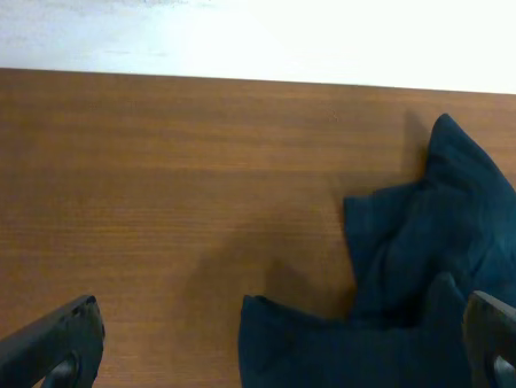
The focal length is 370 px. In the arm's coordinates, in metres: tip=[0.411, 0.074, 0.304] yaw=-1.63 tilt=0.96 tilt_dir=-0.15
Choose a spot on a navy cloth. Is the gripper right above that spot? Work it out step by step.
Navy cloth: at (440, 237)
Spot straight below the gripper: (242, 364)
Offset right in the picture ≈ 0.220 m
Offset up in the picture ≈ 0.134 m
Picture right, in the arm's axes = (cos(yaw), sin(yaw)) = (cos(-1.63), sin(-1.63)) = (-0.059, -0.998)
Picture up, in the arm's axes = (-sin(yaw), cos(yaw)) = (0.998, -0.059)
Move = offset right × picture right + offset up × picture up = 0.220 × (-0.059, -0.998) + 0.134 × (0.998, -0.059) = (0.121, -0.227) m
Target = tip + move = (0.411, 0.074) + (0.121, -0.227) = (0.532, -0.153) m
Distance to move = √(0.121² + (-0.227)²) = 0.257 m
Lined up (within 0.02 m)? 0.257 ≥ 0.02, so no
